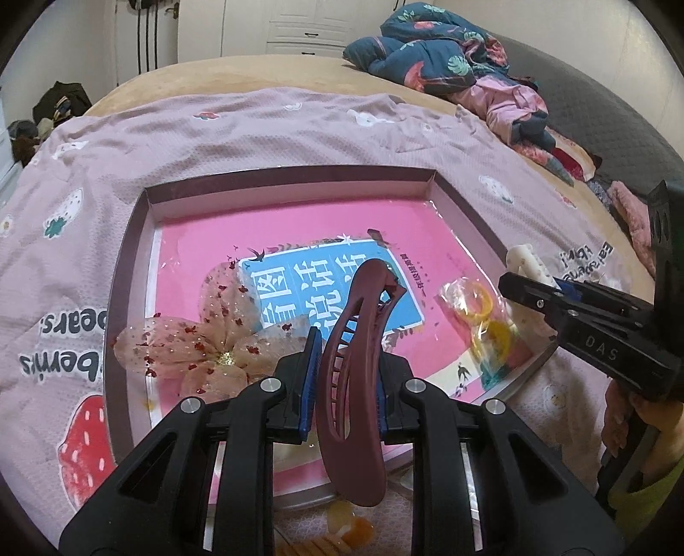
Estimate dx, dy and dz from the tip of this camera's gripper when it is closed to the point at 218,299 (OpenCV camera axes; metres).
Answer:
(-0.070, -0.020, 0.007)

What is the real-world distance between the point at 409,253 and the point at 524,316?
114mm

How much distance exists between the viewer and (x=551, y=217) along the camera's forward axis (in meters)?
0.34

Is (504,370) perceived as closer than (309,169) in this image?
Yes

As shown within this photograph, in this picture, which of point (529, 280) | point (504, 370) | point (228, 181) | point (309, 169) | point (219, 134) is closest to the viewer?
point (529, 280)

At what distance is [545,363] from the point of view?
0.591ft

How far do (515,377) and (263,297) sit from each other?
0.19 metres

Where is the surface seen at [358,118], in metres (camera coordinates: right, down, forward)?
(0.029, -0.266, 0.398)

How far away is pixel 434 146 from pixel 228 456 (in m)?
0.47

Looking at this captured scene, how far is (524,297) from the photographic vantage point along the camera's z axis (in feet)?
0.47

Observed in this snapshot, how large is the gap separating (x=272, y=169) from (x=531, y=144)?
34.84 inches

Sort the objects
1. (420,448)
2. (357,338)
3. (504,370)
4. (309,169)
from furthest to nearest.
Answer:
(309,169)
(504,370)
(357,338)
(420,448)

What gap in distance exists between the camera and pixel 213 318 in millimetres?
129

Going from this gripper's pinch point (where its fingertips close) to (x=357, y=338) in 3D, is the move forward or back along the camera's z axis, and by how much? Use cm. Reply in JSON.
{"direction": "back", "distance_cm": 3.5}

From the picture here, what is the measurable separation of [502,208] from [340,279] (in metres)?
0.27

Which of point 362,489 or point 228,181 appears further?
point 228,181

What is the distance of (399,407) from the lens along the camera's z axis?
73 millimetres

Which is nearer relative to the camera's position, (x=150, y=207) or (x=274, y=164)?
(x=150, y=207)

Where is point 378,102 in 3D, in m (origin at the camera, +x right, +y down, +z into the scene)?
(0.073, -0.339, 0.444)

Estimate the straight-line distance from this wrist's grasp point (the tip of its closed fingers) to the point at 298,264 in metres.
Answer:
0.08

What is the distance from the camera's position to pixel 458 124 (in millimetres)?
544

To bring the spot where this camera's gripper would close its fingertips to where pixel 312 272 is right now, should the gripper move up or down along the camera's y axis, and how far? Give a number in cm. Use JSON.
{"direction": "up", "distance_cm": 3.5}

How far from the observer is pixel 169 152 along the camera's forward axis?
0.25 m

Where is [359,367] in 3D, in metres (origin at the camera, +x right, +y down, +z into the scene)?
(0.006, 0.032, 0.086)

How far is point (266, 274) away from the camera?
184 mm

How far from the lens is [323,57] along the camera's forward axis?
1160mm

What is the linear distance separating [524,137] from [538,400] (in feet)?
2.75
